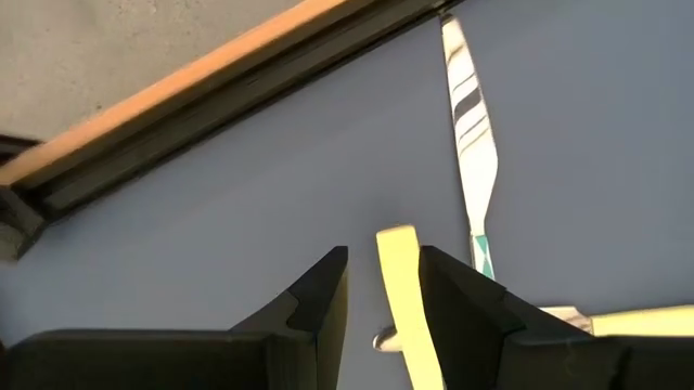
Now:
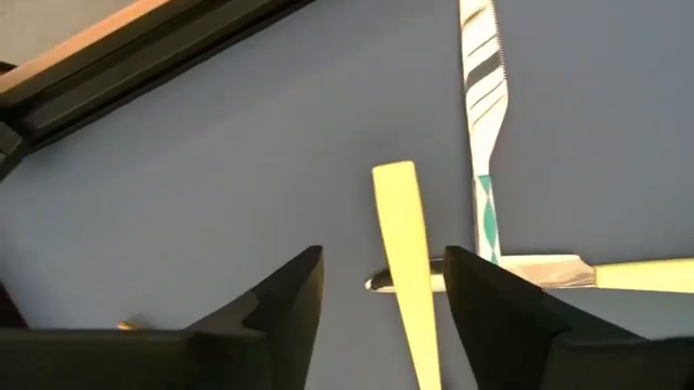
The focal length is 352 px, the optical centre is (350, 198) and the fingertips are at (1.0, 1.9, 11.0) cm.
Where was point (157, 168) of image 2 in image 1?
[169, 238]
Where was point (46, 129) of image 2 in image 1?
[65, 209]
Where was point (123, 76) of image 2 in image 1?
[138, 158]
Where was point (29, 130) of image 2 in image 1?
[50, 211]
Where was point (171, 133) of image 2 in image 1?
[182, 205]
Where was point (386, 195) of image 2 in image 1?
[388, 254]
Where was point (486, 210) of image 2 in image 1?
[484, 269]
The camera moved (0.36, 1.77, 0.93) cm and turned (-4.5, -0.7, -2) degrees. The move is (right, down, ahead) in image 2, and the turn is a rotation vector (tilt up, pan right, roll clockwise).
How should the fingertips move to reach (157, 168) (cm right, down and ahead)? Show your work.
In image 1: (169, 238)
Lens distortion: small
Without the rotation = (169, 238) rotated by (4.5, 0.7, 2) degrees = (175, 204)
Disparity in y = 204 - 168 = 36 px
Pixels from centre = 204 - 198 = 6 px
Depth = (focal length * move down - pixels from centre * move ahead) / disparity = (352 * 1.77 - 6 * 0.93) / 36 = (623.04 - 5.58) / 36 = 617.46 / 36 = 17.2 cm
Right of the camera = (x - centre x) * depth / focal length = (157 - 350) * 17.2 / 352 = -9.4 cm
Down from the camera = (y - centre y) * depth / focal length = (168 - 198) * 17.2 / 352 = -1.5 cm
Offset = (right, down, depth) - fingertips = (-9.4, -1.5, 17.2) - (1.0, 1.9, 11.0) = (-10.4, -3.4, 6.2) cm
Would the fingertips close on that exact spot? no
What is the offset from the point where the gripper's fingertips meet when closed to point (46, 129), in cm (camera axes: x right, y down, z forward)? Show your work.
In image 1: (65, 209)
Lens distortion: small
Without the rotation = (65, 209) rotated by (4.5, 0.7, 2) degrees = (72, 172)
Disparity in y = 172 - 129 = 43 px
Pixels from centre = 172 - 198 = -26 px
Depth = (focal length * move down - pixels from centre * move ahead) / disparity = (352 * 1.77 - (-26) * 0.93) / 43 = (623.04 - (-24.18)) / 43 = 647.22 / 43 = 15.1 cm
Right of the camera ~ -13.3 cm
Down from the camera ~ -3.0 cm
Offset = (right, down, depth) - fingertips = (-13.3, -3.0, 15.1) - (1.0, 1.9, 11.0) = (-14.3, -4.9, 4.1) cm
Would the fingertips close on that exact spot? no
